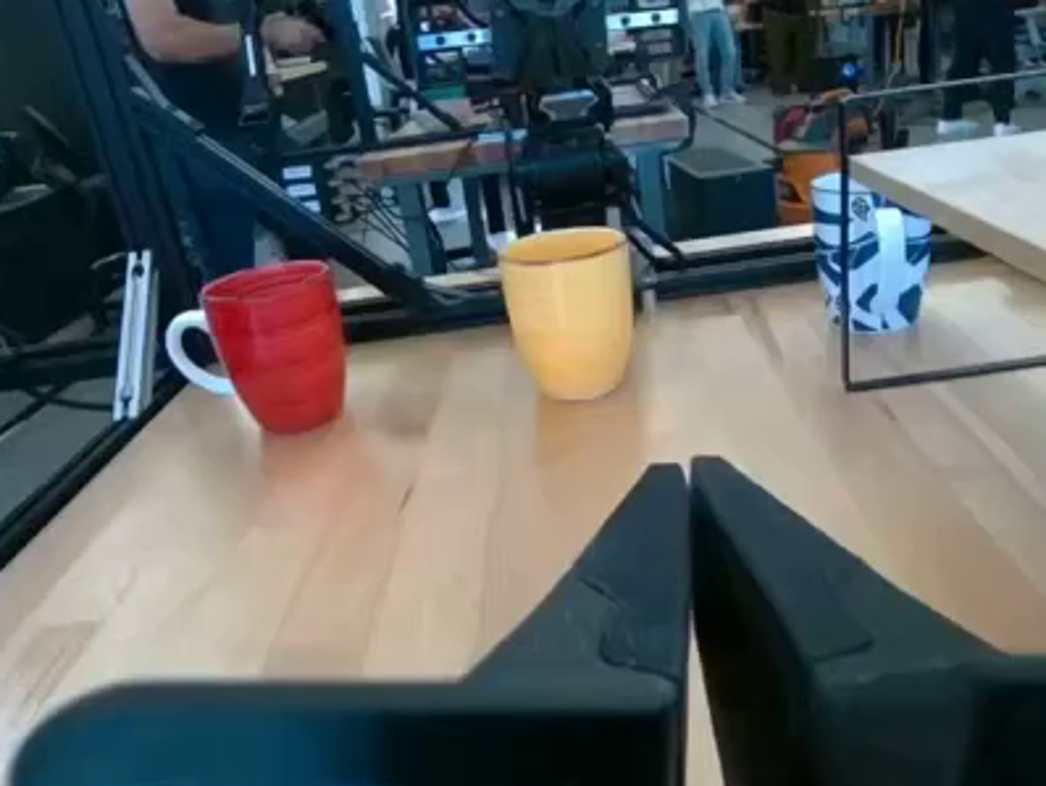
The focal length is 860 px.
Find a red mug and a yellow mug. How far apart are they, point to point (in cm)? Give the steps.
Red mug: at (269, 316), depth ≈ 55.7 cm
Yellow mug: at (568, 287), depth ≈ 53.6 cm
Offset in the image plane ≈ 19.6 cm
Depth offset = 55.7 - 53.6 = 2.1 cm
Straight-line distance = sqrt(offset in the image plane^2 + depth offset^2) = sqrt(19.6^2 + 2.1^2) = 19.7 cm
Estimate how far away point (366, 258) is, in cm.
75.1
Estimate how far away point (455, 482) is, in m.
0.49
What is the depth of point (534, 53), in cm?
55.6
